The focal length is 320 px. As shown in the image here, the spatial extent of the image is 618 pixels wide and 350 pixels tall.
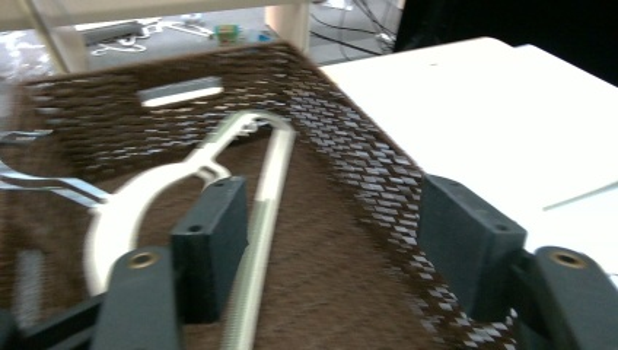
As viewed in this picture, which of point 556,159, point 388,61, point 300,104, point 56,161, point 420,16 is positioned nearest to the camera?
point 56,161

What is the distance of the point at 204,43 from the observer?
1962 millimetres

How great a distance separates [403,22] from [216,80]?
140.7cm

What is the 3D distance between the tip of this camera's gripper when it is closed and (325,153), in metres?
0.24

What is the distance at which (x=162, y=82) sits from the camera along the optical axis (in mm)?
319

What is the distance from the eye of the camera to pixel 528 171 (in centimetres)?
41.4

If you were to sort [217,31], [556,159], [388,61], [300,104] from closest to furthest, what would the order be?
1. [300,104]
2. [556,159]
3. [388,61]
4. [217,31]

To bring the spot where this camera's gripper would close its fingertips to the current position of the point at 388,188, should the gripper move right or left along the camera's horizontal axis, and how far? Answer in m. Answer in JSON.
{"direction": "right", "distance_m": 0.057}

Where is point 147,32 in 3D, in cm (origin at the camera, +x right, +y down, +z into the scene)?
(-103.8, -91.5, 201.8)

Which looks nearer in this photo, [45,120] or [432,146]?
[45,120]

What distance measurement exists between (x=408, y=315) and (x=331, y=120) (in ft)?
0.63

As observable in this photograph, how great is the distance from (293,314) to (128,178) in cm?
23.2

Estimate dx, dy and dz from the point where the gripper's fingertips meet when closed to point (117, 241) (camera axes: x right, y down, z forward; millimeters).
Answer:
(-145, 39, 108)

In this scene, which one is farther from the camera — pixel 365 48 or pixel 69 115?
pixel 365 48

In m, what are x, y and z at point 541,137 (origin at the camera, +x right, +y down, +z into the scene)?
(0.344, -0.055, 0.464)

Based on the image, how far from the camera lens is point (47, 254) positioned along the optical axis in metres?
0.22

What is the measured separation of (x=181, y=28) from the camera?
6.859ft

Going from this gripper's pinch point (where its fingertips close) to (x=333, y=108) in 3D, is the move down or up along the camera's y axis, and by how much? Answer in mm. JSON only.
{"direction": "up", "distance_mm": 72}

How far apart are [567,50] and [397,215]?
1.16m

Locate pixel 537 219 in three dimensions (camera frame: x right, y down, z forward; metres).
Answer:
(0.261, 0.051, 0.359)

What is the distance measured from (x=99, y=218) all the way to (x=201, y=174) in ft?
0.31

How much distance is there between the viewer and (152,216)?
0.32 m

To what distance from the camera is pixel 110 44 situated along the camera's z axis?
6.144 feet

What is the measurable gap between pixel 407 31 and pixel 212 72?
1.44 metres

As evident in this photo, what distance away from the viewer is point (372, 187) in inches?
11.33

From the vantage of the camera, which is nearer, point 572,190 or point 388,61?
point 572,190

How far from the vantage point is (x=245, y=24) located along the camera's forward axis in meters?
2.15
